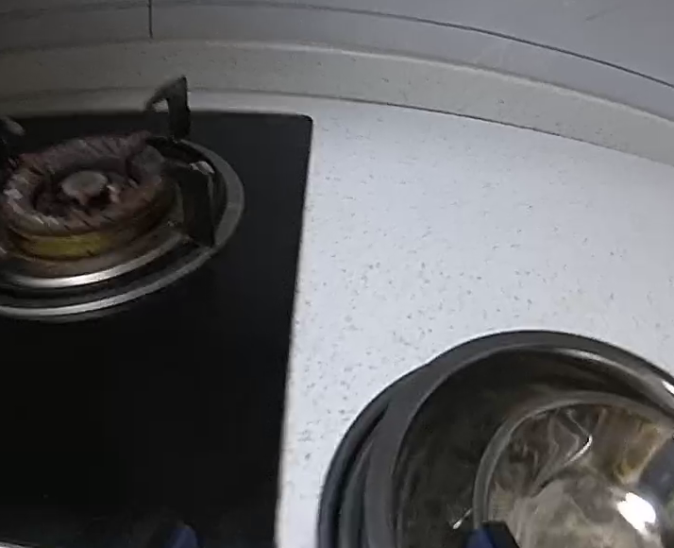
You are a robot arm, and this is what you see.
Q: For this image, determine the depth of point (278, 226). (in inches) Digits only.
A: 14.4
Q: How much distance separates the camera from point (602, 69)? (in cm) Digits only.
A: 52.2
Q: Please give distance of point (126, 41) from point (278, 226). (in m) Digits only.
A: 0.299
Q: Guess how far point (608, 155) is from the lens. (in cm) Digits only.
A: 54.5
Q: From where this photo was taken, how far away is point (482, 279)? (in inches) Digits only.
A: 14.0
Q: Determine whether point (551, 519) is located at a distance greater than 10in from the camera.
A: No
